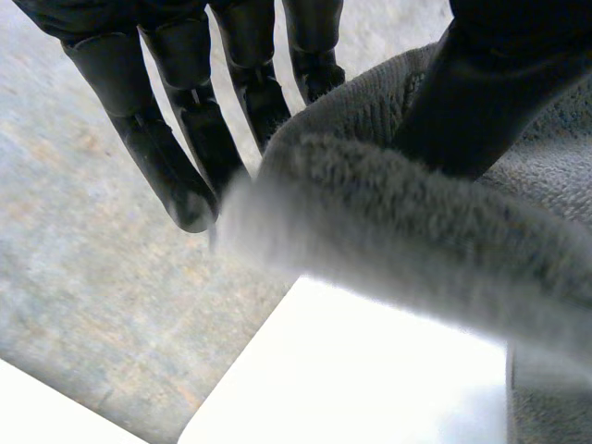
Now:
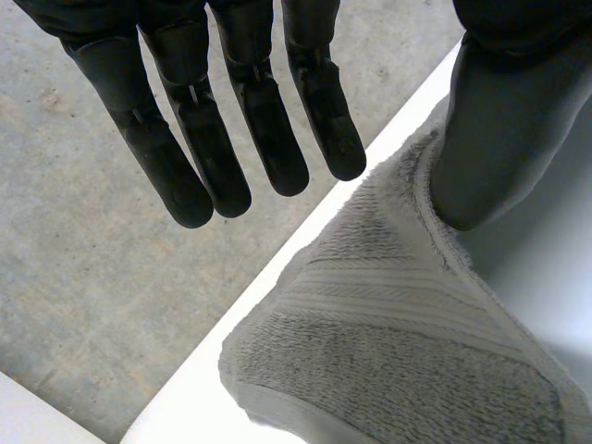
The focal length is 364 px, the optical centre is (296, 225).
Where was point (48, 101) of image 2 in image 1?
[84, 141]
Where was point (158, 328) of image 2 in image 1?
[200, 347]
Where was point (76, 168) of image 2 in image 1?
[115, 205]
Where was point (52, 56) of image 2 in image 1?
[83, 97]
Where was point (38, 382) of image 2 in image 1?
[98, 402]
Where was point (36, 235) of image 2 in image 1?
[84, 271]
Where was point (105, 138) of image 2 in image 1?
[140, 174]
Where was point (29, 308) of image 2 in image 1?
[83, 338]
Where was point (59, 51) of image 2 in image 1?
[91, 90]
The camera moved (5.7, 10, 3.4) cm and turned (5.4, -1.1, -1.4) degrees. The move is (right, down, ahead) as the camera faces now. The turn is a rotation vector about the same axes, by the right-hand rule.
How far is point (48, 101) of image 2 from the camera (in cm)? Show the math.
In image 1: (84, 141)
Lens distortion: small
Without the rotation = (84, 141) rotated by (-5.4, 1.1, 1.4) degrees = (98, 172)
Parallax in y = 172 − 101 = 71 px
Pixels from centre = 172 − 225 = -53 px
Depth = (focal length × move down − pixels from centre × move ahead) ÷ parallax = (364 × 10 − (-53) × 3.4) ÷ 71 = (3640 − (-180.2)) ÷ 71 = 3820.2 ÷ 71 = 53.8 cm
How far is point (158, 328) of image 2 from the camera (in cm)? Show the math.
In image 1: (200, 347)
Lens distortion: small
Without the rotation = (200, 347) rotated by (-5.4, 1.1, 1.4) degrees = (201, 383)
Parallax in y = 383 − 328 = 55 px
Pixels from centre = 383 − 225 = 158 px
Depth = (focal length × move down − pixels from centre × move ahead) ÷ parallax = (364 × 10 − 158 × 3.4) ÷ 55 = (3640 − 537.2) ÷ 55 = 3102.8 ÷ 55 = 56.4 cm
